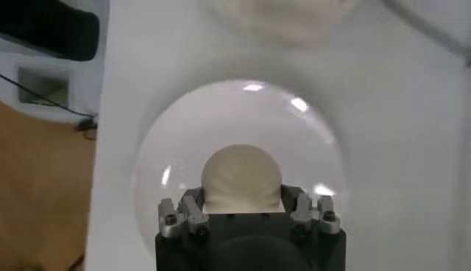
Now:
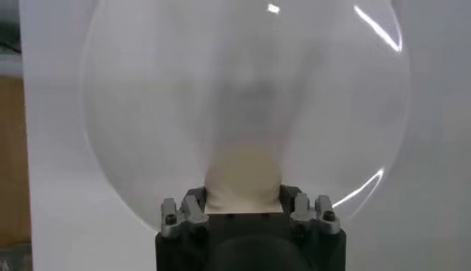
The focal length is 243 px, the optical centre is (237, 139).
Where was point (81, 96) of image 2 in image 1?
[132, 185]
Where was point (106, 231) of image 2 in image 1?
out of view
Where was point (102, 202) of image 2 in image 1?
[134, 253]
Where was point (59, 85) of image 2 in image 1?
[116, 172]
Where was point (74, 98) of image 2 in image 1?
[124, 181]
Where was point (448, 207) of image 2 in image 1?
out of view
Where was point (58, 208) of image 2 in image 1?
[104, 256]
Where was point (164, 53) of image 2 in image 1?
[186, 157]
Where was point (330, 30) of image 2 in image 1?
[296, 146]
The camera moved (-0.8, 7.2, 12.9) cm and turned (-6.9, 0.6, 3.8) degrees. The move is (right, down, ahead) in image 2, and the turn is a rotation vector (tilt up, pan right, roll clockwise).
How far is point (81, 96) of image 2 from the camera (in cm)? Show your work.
In image 1: (132, 185)
Lens distortion: small
Without the rotation = (132, 185) rotated by (6.9, -0.6, -3.8) degrees = (133, 162)
Parallax in y = 162 - 96 = 66 px
Pixels from centre = 162 - 139 = 23 px
Depth = (focal length * move down - pixels from centre * move ahead) / parallax = (243 * 7.2 - 23 * 12.9) / 66 = (1749.6 - 296.7) / 66 = 1452.9 / 66 = 22.0 cm
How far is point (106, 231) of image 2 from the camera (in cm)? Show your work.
In image 1: out of view, so can't triangulate
Depth ~ 25.2 cm
